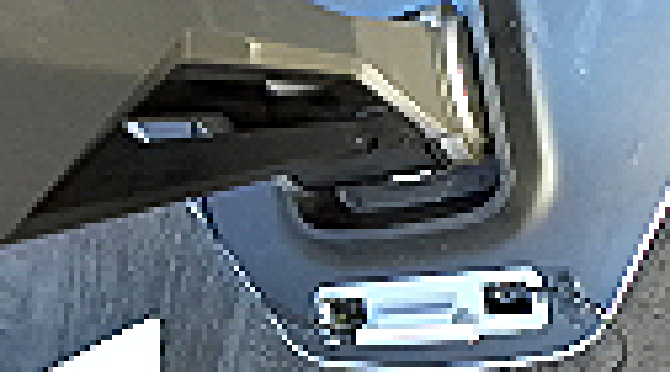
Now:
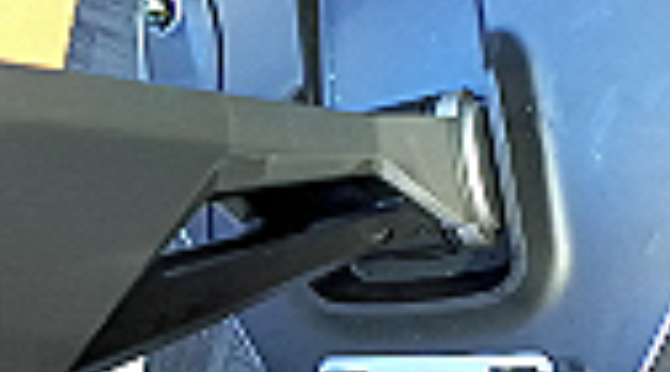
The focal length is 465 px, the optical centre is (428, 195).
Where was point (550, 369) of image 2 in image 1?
[539, 282]
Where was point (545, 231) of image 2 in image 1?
[530, 146]
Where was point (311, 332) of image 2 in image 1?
[305, 263]
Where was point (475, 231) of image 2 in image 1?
[460, 143]
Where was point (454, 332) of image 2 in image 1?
[445, 252]
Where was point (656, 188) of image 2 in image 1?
[641, 97]
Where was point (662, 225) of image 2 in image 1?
[646, 134]
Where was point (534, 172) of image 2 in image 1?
[518, 87]
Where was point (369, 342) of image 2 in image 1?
[362, 269]
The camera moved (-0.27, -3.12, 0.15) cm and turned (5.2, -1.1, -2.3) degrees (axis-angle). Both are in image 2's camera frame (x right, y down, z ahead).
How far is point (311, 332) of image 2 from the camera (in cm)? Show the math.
Match in image 1: (305, 263)
Lens distortion: small
Without the rotation = (305, 263) rotated by (-5.2, 1.1, 2.3) degrees = (309, 301)
Disparity in y = 301 - 332 = -31 px
Pixels from centre = 301 - 195 = 106 px
Depth = (focal length · move down - pixels from centre · move ahead) / disparity = (465 · (-3.12) - 106 · 0.15) / (-31) = (-1450.8 - 15.9) / (-31) = -1466.7 / (-31) = 47.3 cm
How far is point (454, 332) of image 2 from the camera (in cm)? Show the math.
Match in image 1: (445, 252)
Lens distortion: small
Without the rotation = (445, 252) rotated by (-5.2, 1.1, 2.3) degrees = (451, 296)
Disparity in y = 296 - 332 = -36 px
Pixels from centre = 296 - 195 = 101 px
Depth = (focal length · move down - pixels from centre · move ahead) / disparity = (465 · (-3.12) - 101 · 0.15) / (-36) = (-1450.8 - 15.15) / (-36) = -1465.95 / (-36) = 40.7 cm
